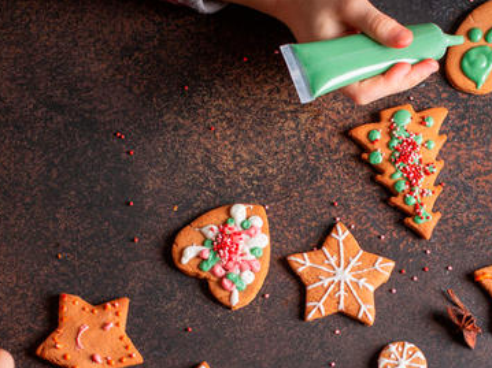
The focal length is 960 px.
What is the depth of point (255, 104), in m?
0.61
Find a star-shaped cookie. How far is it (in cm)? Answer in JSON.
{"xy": [340, 277], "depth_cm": 59.6}
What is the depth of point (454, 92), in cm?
61.3
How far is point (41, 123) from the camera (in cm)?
60.9
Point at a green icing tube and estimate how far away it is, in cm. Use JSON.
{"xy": [358, 58], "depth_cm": 55.7}
